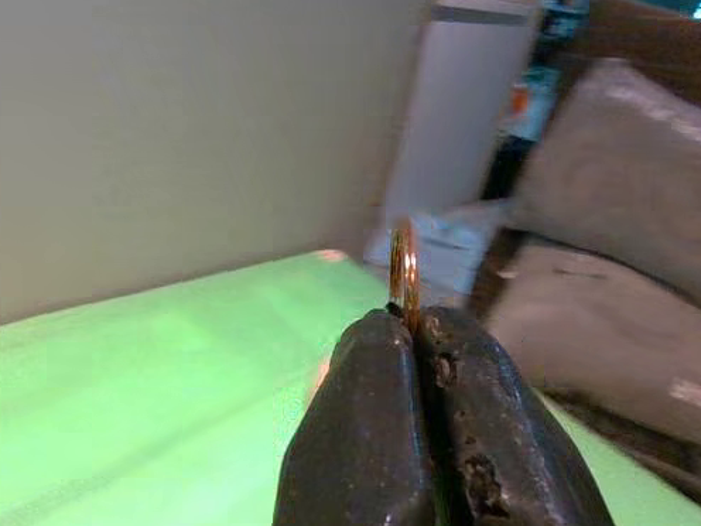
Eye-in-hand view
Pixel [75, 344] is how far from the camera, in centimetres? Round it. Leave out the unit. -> 43
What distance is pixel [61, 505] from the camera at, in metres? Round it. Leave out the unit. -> 0.32
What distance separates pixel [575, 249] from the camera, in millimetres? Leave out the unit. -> 795
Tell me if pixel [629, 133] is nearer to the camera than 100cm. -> yes
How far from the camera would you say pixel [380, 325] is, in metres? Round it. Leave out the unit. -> 0.08
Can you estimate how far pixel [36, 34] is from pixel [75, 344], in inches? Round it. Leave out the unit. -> 9
